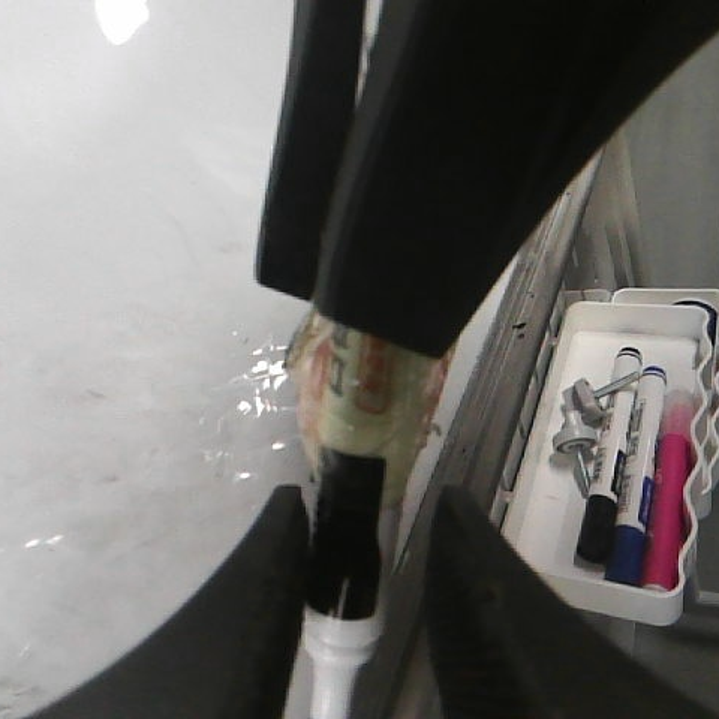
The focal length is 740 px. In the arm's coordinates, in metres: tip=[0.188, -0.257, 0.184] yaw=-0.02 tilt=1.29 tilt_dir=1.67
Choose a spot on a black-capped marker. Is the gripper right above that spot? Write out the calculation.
Black-capped marker: pixel (611, 471)
Spot straight below the gripper: (365, 539)
Gap right in the image: about 0.051 m
Gap up in the image: about 0.194 m
Image right, in the arm's axes = (cos(yaw), sin(yaw)) = (cos(-0.02), sin(-0.02)) = (1.000, -0.020)
Image up, in the arm's axes = (-sin(yaw), cos(yaw)) = (0.020, 1.000)
Move = gap right * image right + gap up * image up = 0.051 * (1.000, -0.020) + 0.194 * (0.020, 1.000) = (0.055, 0.193) m
Goal = tip + move = (0.188, -0.257) + (0.055, 0.193) = (0.243, -0.064) m
Distance to move = sqrt(0.055^2 + 0.193^2) = 0.201 m
Lined up (within 0.02 m)? 0.201 >= 0.02, so no
